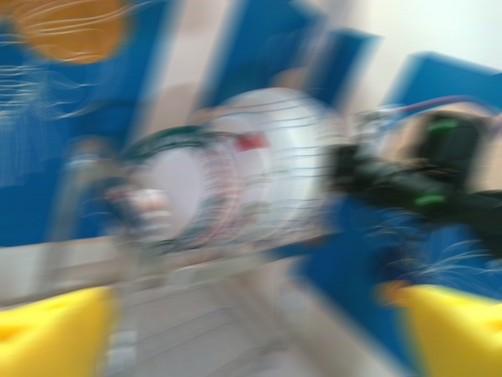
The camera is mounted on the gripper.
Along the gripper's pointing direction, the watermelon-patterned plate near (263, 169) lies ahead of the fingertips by thirty-five centimetres.
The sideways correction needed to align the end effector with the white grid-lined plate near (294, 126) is six centimetres to the right.
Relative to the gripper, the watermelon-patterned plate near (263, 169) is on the right.
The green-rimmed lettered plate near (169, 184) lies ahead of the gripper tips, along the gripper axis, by thirty-one centimetres.
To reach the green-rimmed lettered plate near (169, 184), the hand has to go left.
